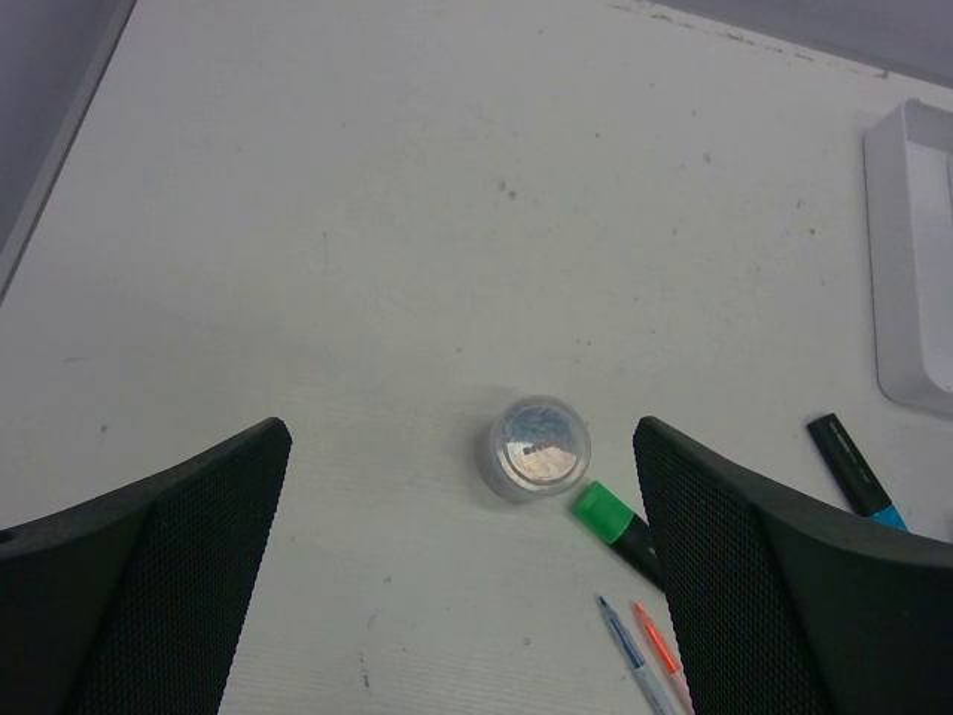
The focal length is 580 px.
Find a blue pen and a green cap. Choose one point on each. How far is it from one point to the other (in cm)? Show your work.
Blue pen: pixel (649, 688), depth ≈ 35.1 cm
Green cap: pixel (606, 517), depth ≈ 36.6 cm
Offset in the image plane ≈ 10.4 cm
Depth offset = 36.6 - 35.1 = 1.5 cm
Straight-line distance = sqrt(offset in the image plane^2 + depth offset^2) = sqrt(10.4^2 + 1.5^2) = 10.5 cm
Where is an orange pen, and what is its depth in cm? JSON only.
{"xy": [657, 639], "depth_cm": 36.0}
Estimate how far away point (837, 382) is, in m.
0.446
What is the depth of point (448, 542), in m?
0.360
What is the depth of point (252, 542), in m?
0.126
